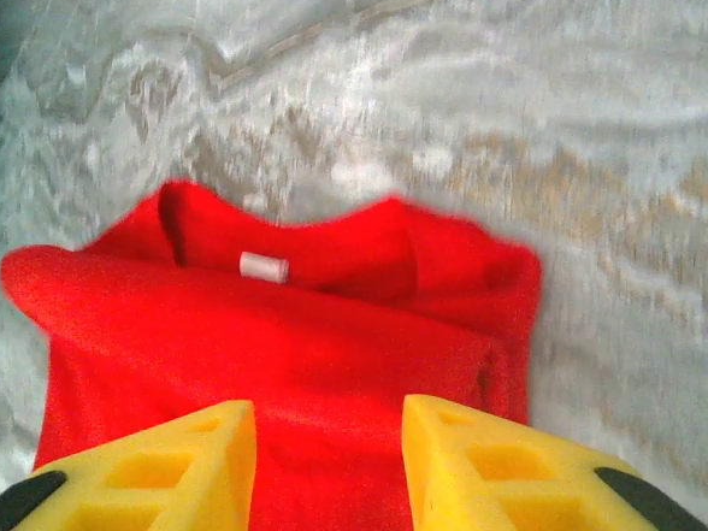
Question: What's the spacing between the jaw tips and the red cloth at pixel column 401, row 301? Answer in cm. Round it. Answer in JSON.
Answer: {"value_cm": 9}

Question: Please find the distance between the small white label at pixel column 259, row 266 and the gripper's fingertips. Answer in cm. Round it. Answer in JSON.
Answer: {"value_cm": 13}

